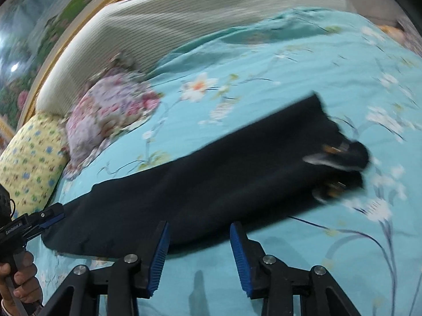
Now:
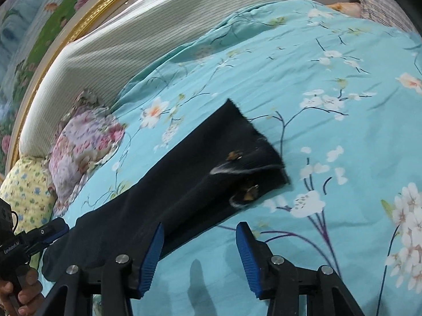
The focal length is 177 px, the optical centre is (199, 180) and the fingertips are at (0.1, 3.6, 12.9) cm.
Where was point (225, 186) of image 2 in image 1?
[316, 178]
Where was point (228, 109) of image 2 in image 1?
[313, 101]
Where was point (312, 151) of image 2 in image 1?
[380, 163]
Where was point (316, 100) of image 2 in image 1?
[380, 118]
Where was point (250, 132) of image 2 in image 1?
[334, 130]
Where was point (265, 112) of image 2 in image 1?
[335, 114]
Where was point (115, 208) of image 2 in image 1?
[149, 183]
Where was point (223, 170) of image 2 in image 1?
[322, 162]
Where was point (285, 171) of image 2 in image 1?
[363, 176]
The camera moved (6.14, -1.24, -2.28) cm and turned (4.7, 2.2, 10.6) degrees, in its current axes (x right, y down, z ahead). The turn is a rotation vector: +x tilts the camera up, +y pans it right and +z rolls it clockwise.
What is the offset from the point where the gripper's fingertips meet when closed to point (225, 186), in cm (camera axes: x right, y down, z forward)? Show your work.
Same point in image 1: (316, 178)
Lens distortion: too large to triangulate
Depth: about 13.5 cm
Right of the camera = (x - centre x) * depth / focal length = (225 - 199) * 13.5 / 177 = 2.0 cm
Down from the camera = (y - centre y) * depth / focal length = (186 - 180) * 13.5 / 177 = 0.5 cm
From the fingertips = (right, down, depth) - fingertips = (2.0, 0.5, 13.5) - (0.1, 3.6, 12.9) = (1.9, -3.1, 0.6) cm
Would closing now pinch that exact spot? no
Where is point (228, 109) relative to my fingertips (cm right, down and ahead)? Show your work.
Same point in image 1: (313, 101)
Lens distortion: too large to triangulate
Depth: about 16.7 cm
Right of the camera: about 2.9 cm
Down from the camera: about -7.2 cm
From the fingertips = (right, down, depth) - fingertips = (2.9, -7.2, 16.7) - (0.1, 3.6, 12.9) = (2.8, -10.8, 3.8) cm
Would closing now pinch that exact spot? no
